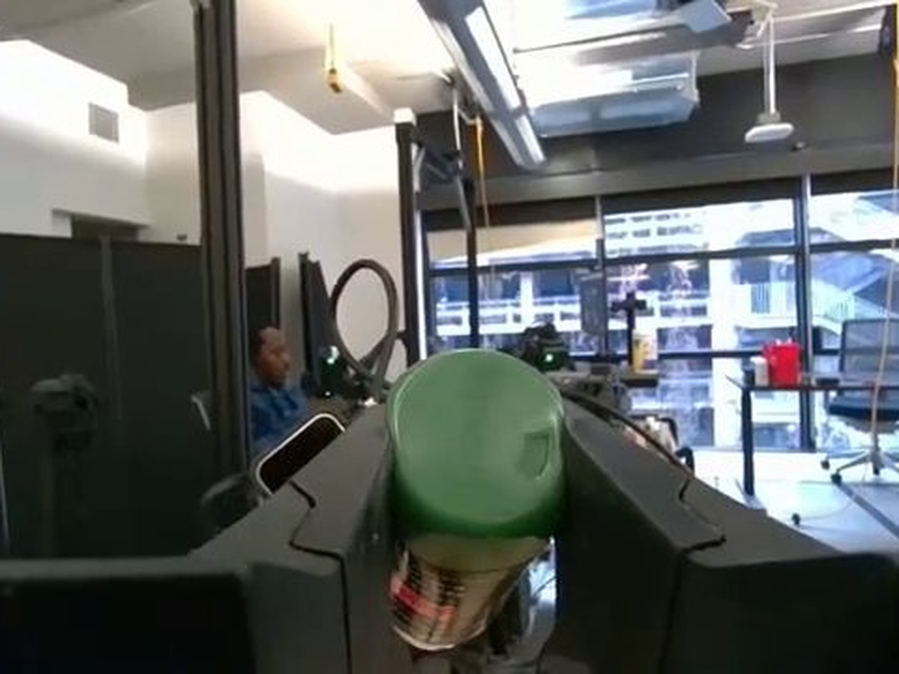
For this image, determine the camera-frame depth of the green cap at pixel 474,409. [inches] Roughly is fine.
4
